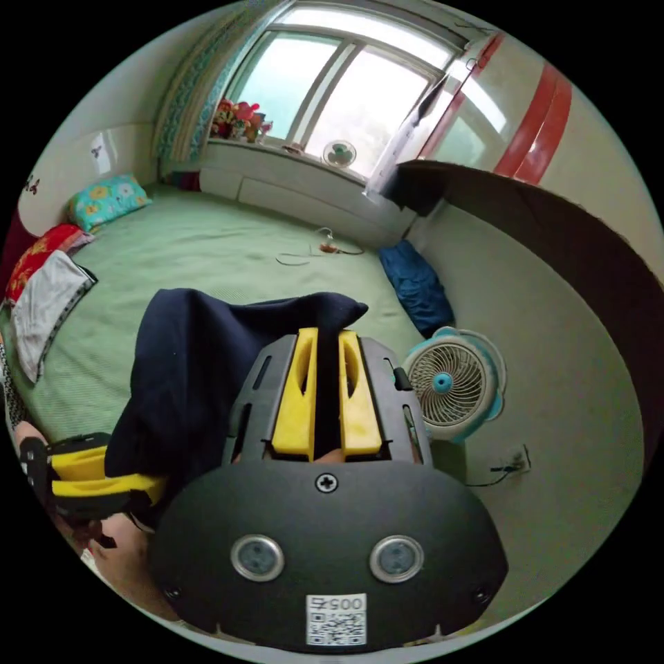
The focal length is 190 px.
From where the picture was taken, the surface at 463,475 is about 43.2 cm away.
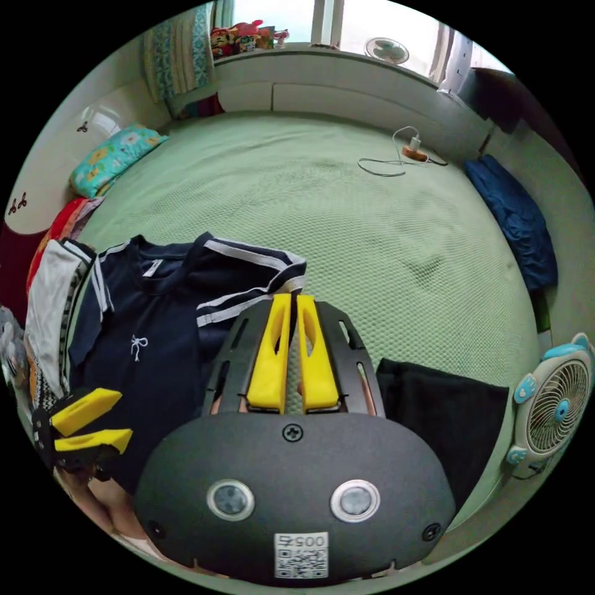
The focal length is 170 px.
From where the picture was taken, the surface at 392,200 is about 31.4 cm away.
